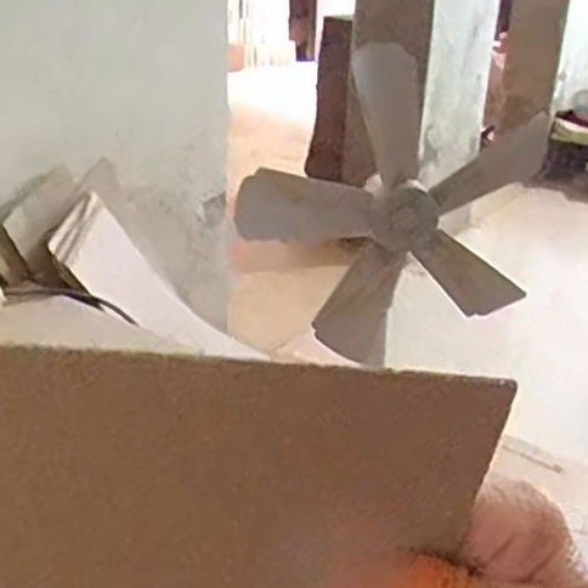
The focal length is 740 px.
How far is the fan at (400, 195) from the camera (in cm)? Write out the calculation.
Opposite edges: (378, 42), (378, 367)
Physical size: about 39.0 cm
Size in pixels = 367 - 42 = 325 px
Distance = focal length * physical size / size in pixels = 740 * 39.0 / 325 = 88.8 cm
